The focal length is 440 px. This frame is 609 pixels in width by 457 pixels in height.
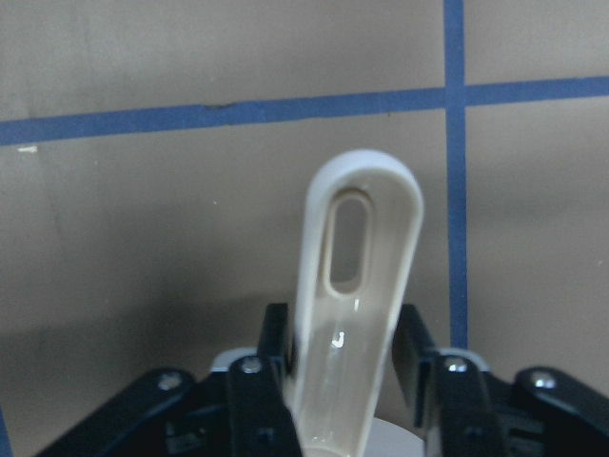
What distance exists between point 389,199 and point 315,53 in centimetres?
9.2

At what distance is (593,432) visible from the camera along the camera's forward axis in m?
0.089

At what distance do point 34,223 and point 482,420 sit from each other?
19.7 cm

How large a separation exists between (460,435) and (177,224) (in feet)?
0.516

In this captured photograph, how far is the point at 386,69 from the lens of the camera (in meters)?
0.203

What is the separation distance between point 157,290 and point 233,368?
117mm

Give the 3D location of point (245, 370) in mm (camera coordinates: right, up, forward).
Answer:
(-15, -34, 103)

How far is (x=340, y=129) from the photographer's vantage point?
0.206 m

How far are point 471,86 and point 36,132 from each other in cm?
19.9

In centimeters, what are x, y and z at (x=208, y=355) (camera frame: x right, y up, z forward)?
(-4.9, -6.3, 21.6)

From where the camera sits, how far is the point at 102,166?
0.197 meters

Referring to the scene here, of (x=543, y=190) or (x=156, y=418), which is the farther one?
(x=543, y=190)

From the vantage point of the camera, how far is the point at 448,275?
0.730 ft

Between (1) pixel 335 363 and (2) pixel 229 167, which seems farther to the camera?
(2) pixel 229 167

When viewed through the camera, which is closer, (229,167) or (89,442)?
(89,442)

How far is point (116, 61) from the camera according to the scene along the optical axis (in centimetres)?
19.0

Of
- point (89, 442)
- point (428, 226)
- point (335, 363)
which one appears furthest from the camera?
point (428, 226)

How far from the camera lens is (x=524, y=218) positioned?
22.3cm

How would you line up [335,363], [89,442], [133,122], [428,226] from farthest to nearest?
[428,226] → [133,122] → [335,363] → [89,442]

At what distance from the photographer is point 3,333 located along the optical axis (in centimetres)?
20.3

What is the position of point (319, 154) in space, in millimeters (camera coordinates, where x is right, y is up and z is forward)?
(5, 34, 206)

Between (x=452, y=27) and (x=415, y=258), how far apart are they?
0.110 m

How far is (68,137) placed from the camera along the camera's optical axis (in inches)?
7.60
